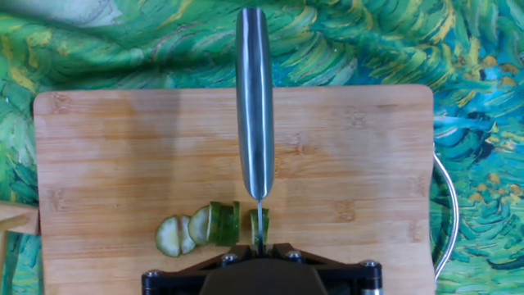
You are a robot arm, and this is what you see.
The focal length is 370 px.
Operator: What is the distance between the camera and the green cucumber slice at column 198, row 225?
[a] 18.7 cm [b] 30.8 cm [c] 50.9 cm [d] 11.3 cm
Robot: b
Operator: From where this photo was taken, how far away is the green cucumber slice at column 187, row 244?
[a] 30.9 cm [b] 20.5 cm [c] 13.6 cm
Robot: a
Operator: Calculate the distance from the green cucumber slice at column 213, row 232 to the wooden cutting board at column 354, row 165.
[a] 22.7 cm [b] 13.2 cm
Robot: b
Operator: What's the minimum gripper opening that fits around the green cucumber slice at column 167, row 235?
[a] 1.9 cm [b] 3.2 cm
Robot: a
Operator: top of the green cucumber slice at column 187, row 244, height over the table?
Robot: 2.2 cm
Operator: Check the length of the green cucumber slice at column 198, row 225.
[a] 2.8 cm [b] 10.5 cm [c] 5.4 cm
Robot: a
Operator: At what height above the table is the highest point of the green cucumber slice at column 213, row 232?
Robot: 3.0 cm
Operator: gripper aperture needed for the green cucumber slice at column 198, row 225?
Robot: 1.7 cm
